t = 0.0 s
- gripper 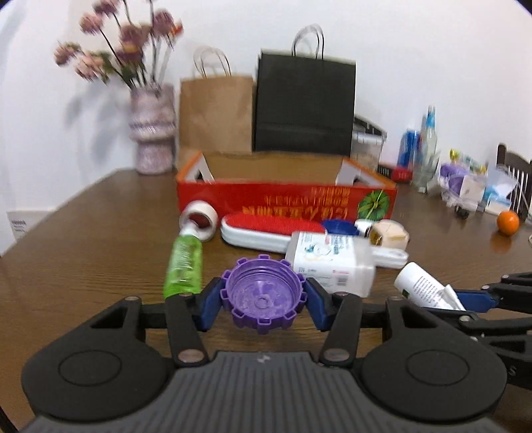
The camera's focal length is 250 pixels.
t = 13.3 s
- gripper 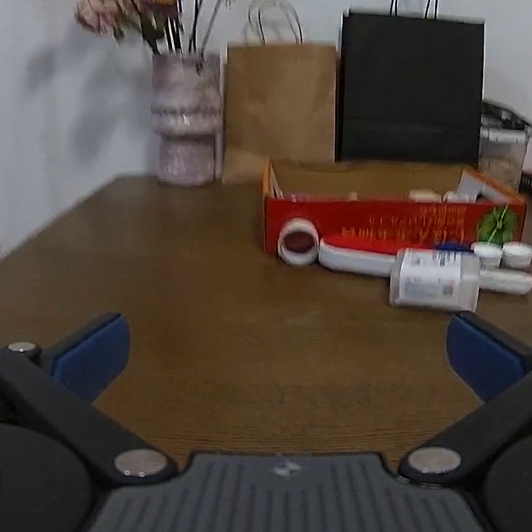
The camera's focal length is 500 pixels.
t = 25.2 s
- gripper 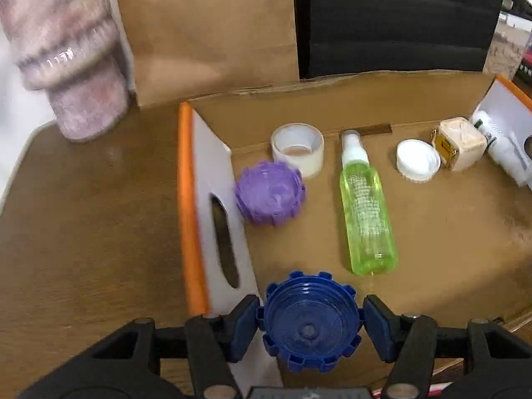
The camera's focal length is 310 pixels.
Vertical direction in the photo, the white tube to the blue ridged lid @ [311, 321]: down.
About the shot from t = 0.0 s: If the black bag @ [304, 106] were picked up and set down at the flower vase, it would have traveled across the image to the left.
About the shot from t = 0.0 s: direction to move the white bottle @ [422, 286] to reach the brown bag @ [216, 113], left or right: left
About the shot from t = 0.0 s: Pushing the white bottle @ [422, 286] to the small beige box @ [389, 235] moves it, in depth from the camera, farther
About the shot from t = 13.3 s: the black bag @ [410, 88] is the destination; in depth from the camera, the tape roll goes farther
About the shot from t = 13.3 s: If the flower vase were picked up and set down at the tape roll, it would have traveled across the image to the right.
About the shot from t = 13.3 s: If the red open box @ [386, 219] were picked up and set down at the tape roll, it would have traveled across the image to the left.
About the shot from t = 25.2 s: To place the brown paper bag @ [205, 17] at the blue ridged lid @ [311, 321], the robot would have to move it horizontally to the right in the image.
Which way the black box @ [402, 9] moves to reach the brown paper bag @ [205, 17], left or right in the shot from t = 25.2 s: left.
